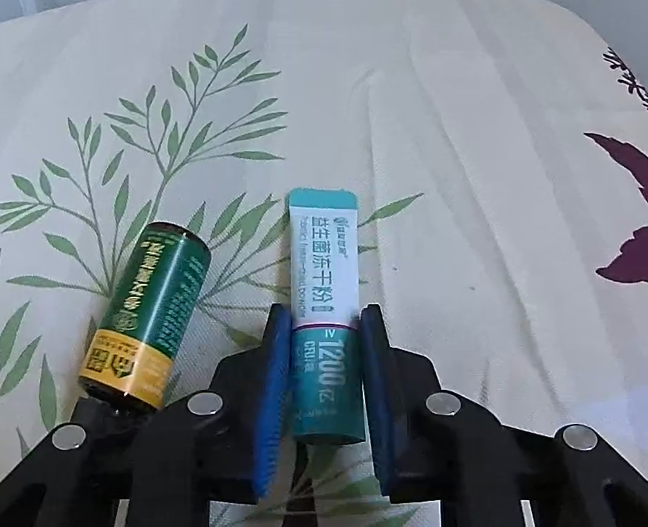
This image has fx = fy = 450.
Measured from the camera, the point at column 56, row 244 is 14cm away.
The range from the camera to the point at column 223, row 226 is 15cm.
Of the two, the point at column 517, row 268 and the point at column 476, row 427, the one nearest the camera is the point at column 476, row 427.
